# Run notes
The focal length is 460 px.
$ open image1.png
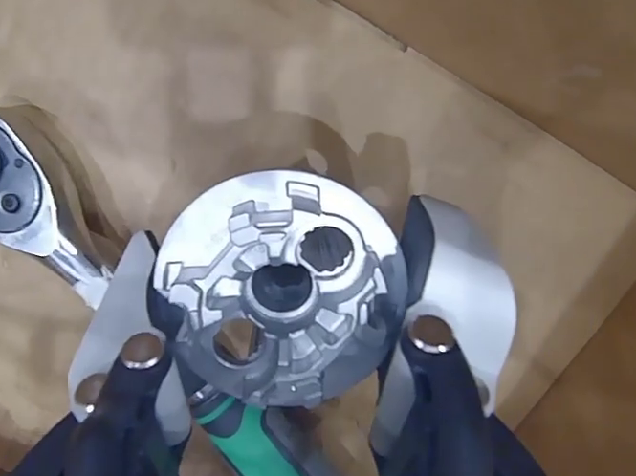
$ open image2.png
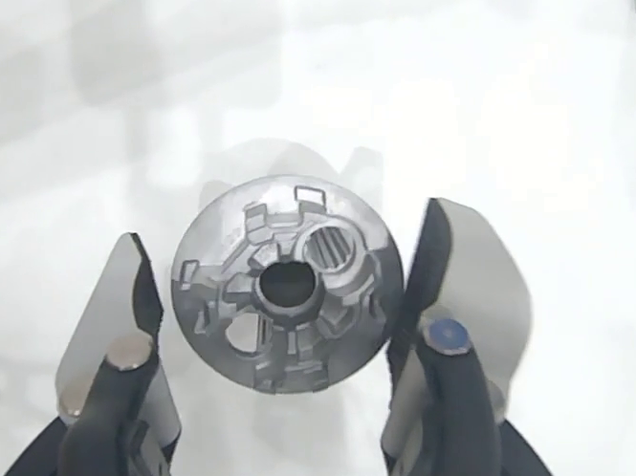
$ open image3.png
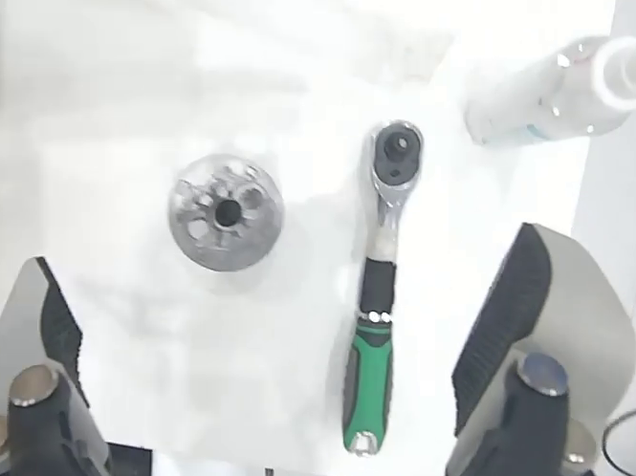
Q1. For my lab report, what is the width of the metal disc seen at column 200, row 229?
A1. Close to 0.058 m.

